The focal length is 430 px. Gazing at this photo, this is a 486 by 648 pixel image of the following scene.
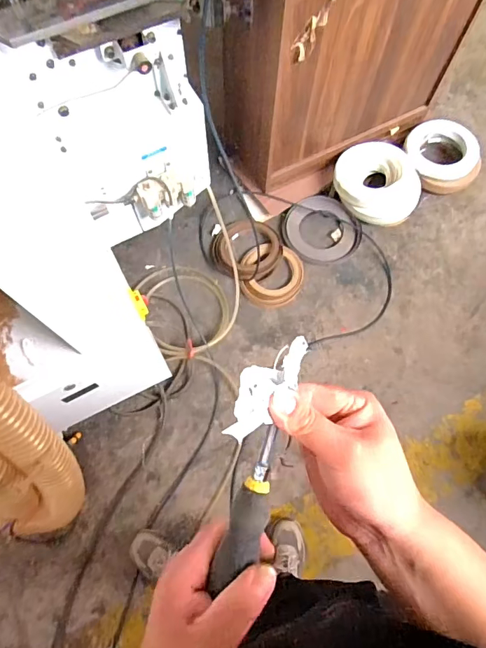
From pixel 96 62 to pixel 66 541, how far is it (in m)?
1.368

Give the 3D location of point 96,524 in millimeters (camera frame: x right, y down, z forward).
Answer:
(-463, 633, 1370)

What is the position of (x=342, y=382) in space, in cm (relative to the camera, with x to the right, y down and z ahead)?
(34.3, 20.2, 150.0)

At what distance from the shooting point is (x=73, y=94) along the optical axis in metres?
1.122

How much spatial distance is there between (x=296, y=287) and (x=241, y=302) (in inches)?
8.56

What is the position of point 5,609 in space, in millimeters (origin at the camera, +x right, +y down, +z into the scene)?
(-707, 848, 1290)

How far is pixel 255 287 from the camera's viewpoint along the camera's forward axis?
1.639 metres

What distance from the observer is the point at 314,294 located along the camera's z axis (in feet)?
5.379

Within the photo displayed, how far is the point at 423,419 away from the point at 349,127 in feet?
3.758

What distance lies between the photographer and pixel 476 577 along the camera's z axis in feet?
0.990

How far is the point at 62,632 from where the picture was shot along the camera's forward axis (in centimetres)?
129.5

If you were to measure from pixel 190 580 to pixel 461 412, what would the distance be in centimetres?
142.4

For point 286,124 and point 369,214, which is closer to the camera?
point 286,124

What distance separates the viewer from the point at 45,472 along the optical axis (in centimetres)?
99.2

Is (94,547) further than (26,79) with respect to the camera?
Yes

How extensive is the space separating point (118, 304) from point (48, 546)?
32.49 inches

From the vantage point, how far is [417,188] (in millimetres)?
1794

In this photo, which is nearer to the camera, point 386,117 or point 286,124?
point 286,124

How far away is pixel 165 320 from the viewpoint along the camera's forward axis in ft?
5.279

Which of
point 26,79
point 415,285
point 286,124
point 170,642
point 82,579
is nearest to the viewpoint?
point 170,642

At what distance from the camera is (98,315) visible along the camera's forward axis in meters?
1.058

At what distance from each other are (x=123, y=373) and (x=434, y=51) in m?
1.583

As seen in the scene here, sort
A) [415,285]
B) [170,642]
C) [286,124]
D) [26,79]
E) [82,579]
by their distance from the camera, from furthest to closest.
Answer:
1. [415,285]
2. [286,124]
3. [82,579]
4. [26,79]
5. [170,642]
